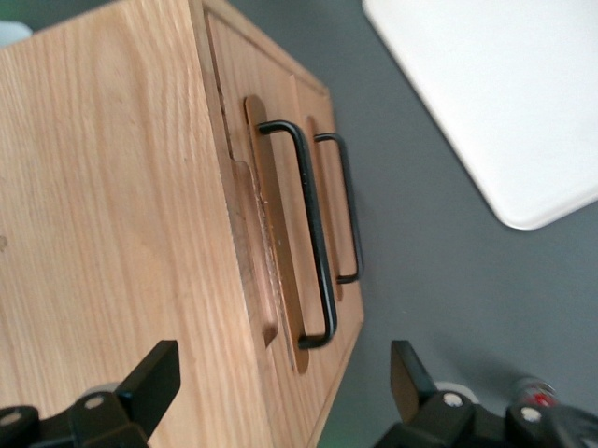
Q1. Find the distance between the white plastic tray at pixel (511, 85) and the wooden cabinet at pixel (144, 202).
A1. Close to 0.446 m.

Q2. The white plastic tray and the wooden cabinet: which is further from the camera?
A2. The white plastic tray, I'd say.

